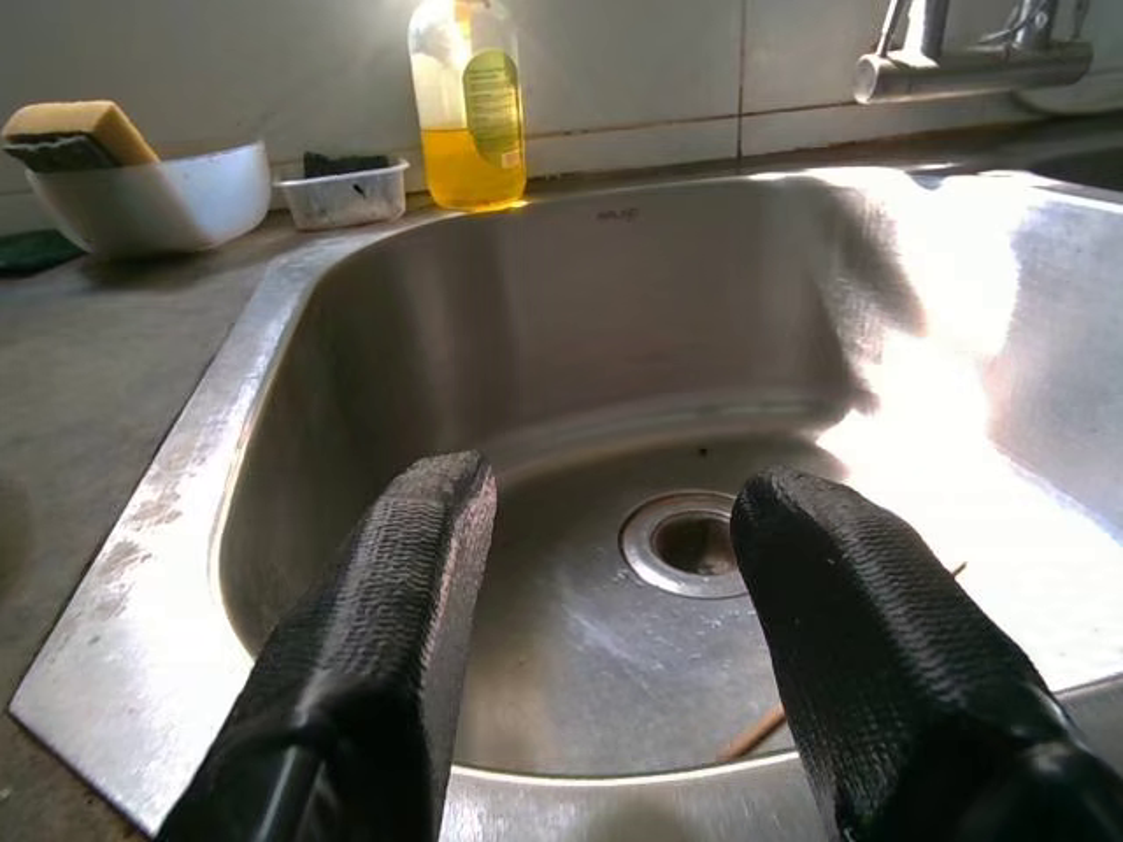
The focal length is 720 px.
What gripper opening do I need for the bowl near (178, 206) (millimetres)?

49

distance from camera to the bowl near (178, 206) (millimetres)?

400

